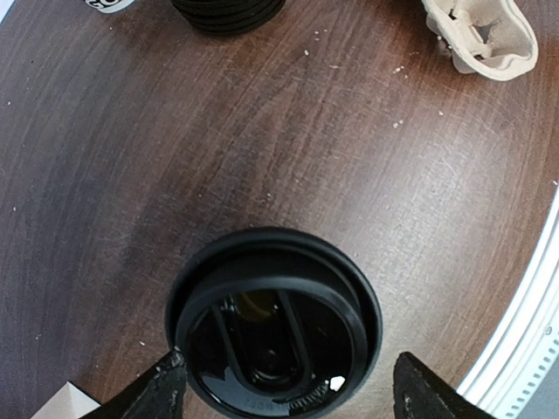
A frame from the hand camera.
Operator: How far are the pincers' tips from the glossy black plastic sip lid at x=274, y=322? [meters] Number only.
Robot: 0.018
